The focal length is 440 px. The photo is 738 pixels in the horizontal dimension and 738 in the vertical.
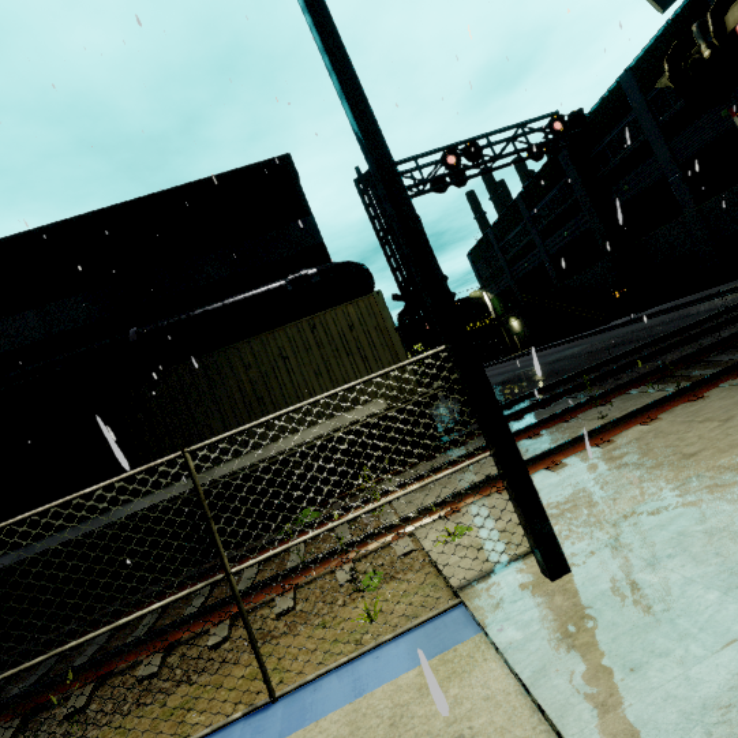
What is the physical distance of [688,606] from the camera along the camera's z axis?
2.53 m

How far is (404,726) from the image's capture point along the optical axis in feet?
9.00

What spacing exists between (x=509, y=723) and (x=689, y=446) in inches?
146

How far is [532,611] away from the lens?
3103 mm

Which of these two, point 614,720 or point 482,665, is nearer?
point 614,720

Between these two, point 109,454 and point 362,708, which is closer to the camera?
point 362,708

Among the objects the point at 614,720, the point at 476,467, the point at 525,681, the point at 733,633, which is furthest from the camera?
the point at 476,467

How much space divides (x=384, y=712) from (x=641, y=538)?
228cm

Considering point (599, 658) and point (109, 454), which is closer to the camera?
point (599, 658)

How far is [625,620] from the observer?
2646 millimetres

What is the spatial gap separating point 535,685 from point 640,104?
34480mm

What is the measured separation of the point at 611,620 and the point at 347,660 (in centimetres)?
206

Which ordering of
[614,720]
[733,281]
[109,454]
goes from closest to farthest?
[614,720] → [109,454] → [733,281]

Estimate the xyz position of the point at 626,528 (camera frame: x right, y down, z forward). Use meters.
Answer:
(2.15, 1.32, 3.63)

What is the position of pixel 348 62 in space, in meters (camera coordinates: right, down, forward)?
(-0.17, -2.64, 3.64)

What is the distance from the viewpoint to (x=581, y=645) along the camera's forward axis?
2.60 m

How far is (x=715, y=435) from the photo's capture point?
468 centimetres

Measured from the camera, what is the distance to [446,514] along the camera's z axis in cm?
566

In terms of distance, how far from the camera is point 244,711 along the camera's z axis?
3.52 m

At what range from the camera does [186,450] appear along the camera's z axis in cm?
366

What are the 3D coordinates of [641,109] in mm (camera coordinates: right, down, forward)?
(17391, -16562, 26495)

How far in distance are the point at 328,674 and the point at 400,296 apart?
1230 cm

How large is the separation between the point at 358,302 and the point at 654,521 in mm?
7856
